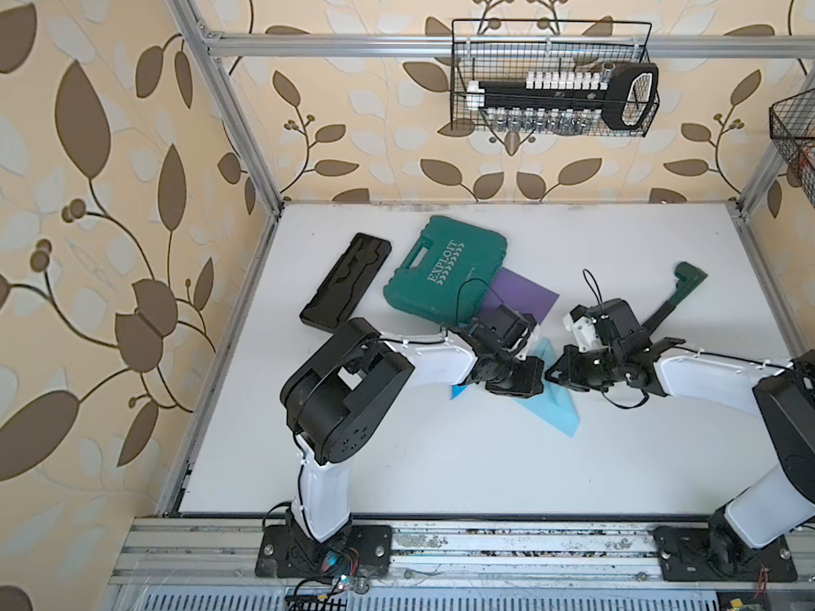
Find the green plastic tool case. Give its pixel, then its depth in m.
(448, 274), 1.030 m
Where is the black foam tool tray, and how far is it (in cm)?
(337, 299), 103.7 cm
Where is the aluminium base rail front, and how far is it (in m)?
(426, 556), 0.756 m
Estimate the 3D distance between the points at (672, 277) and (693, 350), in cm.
49.0
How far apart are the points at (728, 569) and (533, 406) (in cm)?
36.1
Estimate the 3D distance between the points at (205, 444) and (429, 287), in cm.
48.6
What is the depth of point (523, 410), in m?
0.898
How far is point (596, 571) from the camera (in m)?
0.735
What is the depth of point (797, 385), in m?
0.513
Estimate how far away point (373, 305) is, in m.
1.047
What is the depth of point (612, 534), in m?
0.773
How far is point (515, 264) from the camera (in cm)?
112.8
